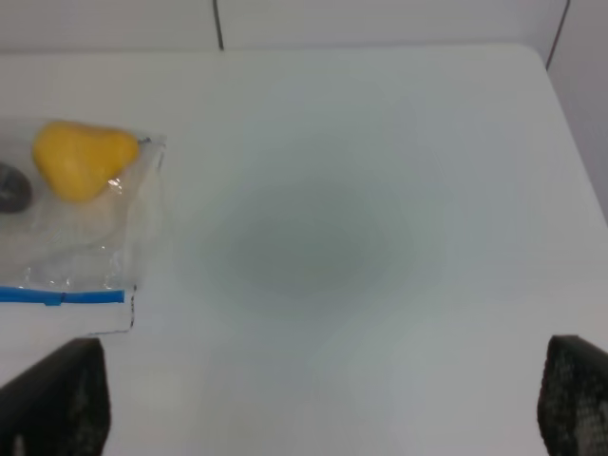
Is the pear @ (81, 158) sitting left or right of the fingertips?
left
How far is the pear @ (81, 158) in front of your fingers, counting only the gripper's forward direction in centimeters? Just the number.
37.6
